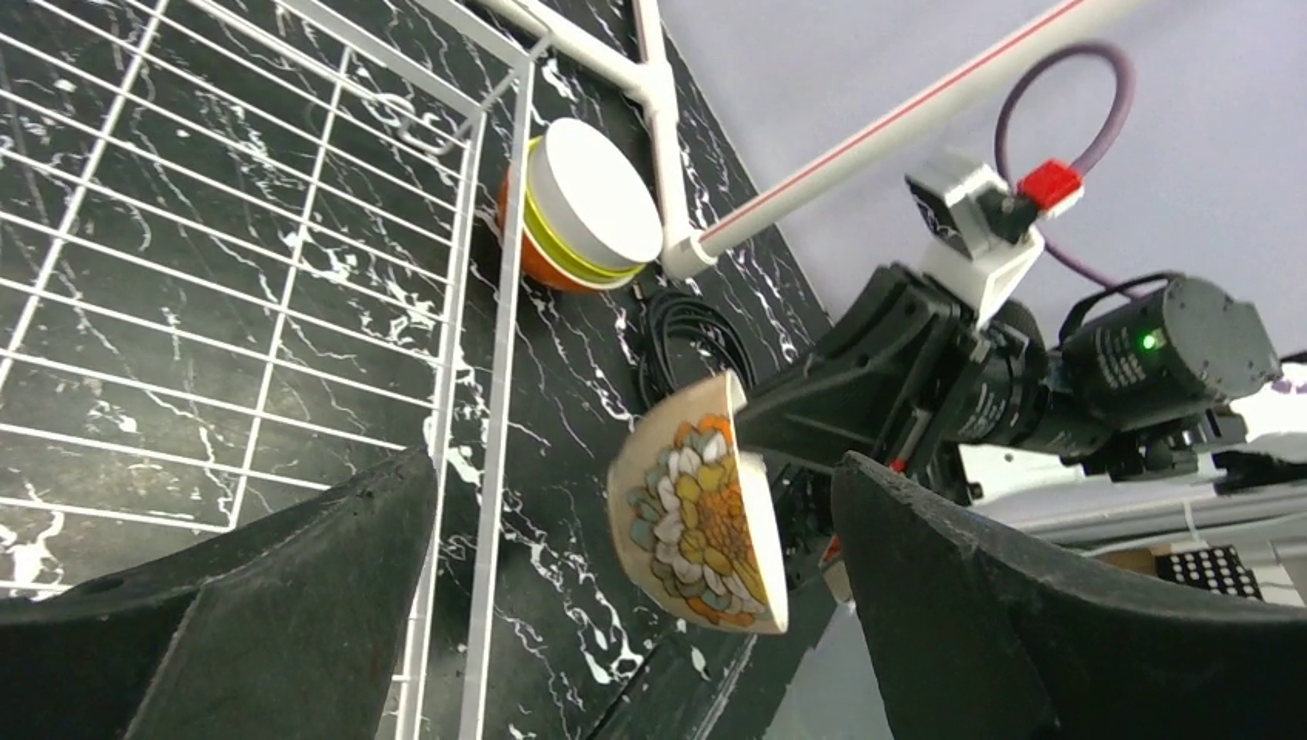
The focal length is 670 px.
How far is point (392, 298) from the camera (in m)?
0.408
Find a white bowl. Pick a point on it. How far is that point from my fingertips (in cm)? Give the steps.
Where the fingertips would meet: pixel (631, 456), depth ~ 14.9 cm
White bowl: pixel (587, 185), depth ~ 42.8 cm
Forward = object depth - fingertip depth = 42.8 - 14.9 = 27.9 cm
Right of the fingertips ~ -3.2 cm
Down from the fingertips ~ -14.0 cm
Total distance = sqrt(forward**2 + right**2 + down**2) = sqrt(27.9**2 + (-3.2)**2 + (-14.0)**2) = 31.4 cm
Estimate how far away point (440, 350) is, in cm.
41.0
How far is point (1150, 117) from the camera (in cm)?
61.7
